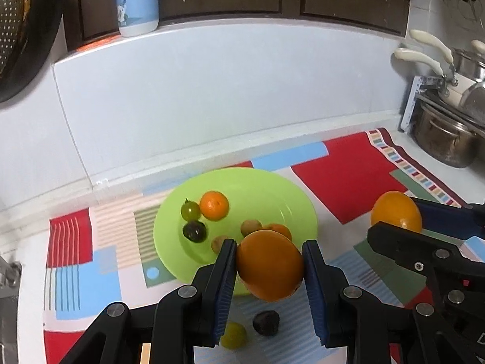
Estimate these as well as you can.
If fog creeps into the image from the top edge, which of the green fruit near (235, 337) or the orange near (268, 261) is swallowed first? The orange.
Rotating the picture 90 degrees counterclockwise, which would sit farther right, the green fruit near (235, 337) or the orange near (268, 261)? The green fruit.
